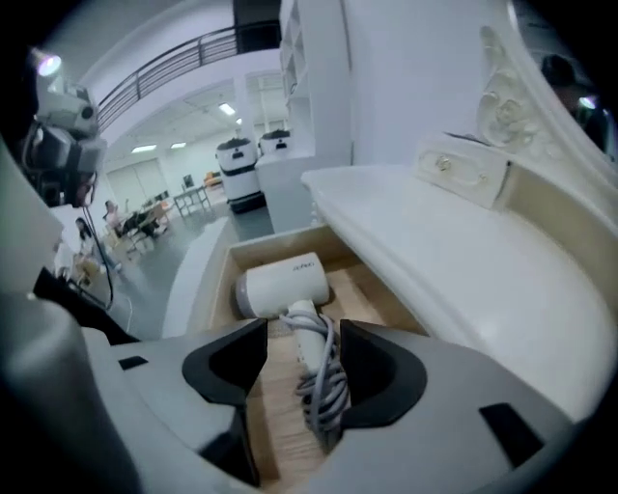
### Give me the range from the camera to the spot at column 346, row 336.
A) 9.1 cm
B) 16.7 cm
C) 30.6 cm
A

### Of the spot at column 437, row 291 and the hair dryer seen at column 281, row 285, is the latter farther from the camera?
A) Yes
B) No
A

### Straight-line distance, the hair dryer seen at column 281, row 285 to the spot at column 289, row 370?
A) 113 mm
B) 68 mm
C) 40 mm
A

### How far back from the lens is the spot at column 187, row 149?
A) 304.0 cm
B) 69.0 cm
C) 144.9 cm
A

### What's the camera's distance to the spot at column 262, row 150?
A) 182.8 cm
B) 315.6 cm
A

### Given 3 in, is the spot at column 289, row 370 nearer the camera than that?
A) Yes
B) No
B

